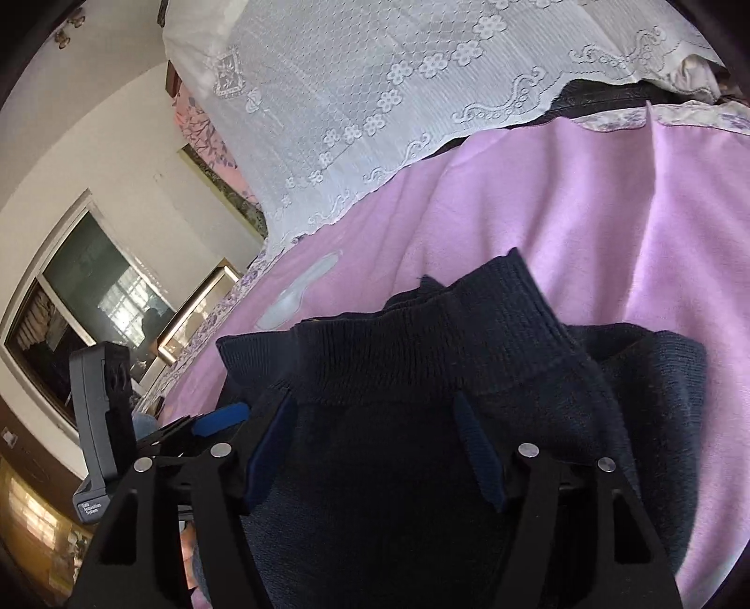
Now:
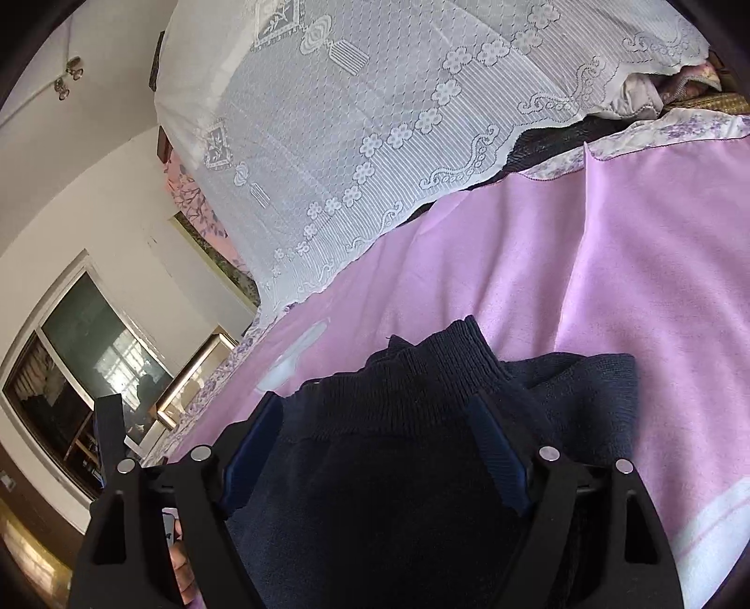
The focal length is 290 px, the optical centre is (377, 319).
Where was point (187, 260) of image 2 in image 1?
[194, 192]
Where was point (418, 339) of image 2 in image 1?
[451, 280]
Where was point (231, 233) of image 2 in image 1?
[240, 164]
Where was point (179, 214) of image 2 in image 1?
[187, 147]
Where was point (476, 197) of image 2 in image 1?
[518, 135]
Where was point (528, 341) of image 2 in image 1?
[588, 302]
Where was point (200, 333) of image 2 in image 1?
[205, 266]
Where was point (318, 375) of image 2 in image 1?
[326, 312]
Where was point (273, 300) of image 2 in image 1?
[282, 231]
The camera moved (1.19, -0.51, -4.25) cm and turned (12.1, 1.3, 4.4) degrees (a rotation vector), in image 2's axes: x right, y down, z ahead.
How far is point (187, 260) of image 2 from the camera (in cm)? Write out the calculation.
Same point in image 1: (194, 192)
Lens distortion: too large to triangulate
Depth ≈ 135.1 cm
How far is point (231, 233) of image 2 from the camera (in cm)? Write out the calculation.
Same point in image 1: (240, 164)
Lens distortion: too large to triangulate
Depth ≈ 85.8 cm
